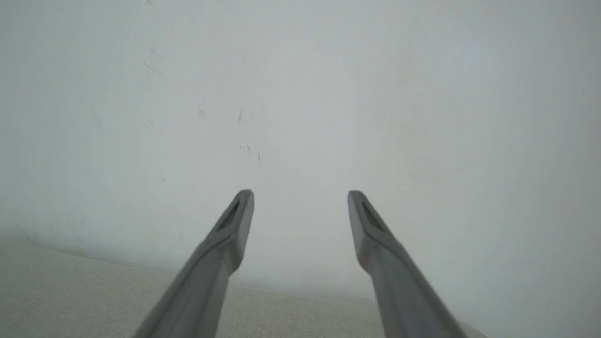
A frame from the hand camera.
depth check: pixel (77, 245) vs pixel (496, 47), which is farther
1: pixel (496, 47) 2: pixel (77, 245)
2
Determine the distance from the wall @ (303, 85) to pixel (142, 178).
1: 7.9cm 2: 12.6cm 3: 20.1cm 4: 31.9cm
4
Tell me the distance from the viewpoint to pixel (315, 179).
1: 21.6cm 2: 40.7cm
2
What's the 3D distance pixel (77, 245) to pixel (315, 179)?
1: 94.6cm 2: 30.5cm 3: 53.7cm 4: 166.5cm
3
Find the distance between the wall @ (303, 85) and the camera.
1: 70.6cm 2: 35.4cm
2
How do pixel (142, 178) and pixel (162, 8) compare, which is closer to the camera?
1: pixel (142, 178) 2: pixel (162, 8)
2
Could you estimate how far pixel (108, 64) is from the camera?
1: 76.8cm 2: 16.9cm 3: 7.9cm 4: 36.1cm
4
